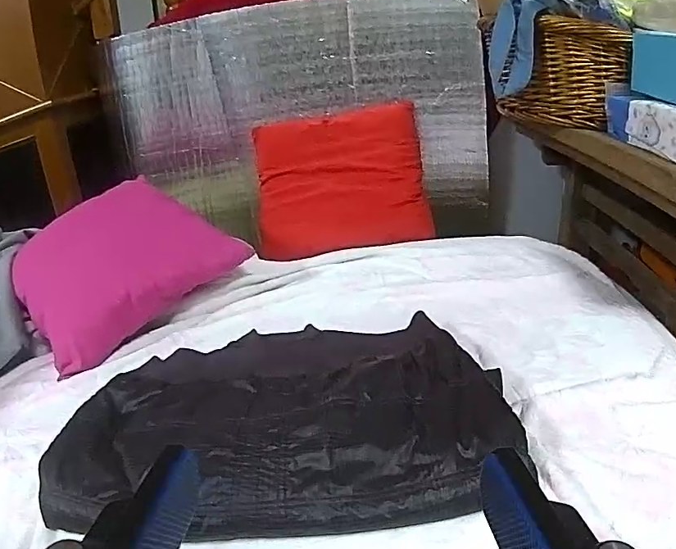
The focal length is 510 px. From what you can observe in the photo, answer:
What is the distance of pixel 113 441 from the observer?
1.687ft

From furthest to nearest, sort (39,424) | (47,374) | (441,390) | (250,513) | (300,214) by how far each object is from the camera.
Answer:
(300,214) → (47,374) → (39,424) → (441,390) → (250,513)

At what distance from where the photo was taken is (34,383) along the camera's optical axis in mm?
737

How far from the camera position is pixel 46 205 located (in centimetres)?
113.4

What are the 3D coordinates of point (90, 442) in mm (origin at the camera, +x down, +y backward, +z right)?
(187, -502, -283)

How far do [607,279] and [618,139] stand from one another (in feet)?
0.831

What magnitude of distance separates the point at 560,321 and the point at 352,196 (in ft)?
1.893

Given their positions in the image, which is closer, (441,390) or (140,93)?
(441,390)

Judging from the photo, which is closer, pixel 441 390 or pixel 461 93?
pixel 441 390

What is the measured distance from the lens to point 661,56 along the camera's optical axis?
0.629 metres

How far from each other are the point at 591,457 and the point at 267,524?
0.342m

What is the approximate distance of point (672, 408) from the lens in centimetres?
50.8

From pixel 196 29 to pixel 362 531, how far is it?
46.57 inches

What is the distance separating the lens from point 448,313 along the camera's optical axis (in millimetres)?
767

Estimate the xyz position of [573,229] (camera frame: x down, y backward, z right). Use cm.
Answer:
(-13.6, -131.7, 66.4)

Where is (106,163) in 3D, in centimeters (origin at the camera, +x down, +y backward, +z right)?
(-32.1, -128.6, -64.6)

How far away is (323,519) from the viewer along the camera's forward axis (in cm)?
41.8

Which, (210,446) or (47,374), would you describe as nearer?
(210,446)

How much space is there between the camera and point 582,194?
126.4 centimetres

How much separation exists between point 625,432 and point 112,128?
135.0cm

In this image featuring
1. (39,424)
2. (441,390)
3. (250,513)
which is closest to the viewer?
(250,513)

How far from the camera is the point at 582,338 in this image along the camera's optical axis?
0.661m

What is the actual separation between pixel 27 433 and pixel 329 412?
465 millimetres
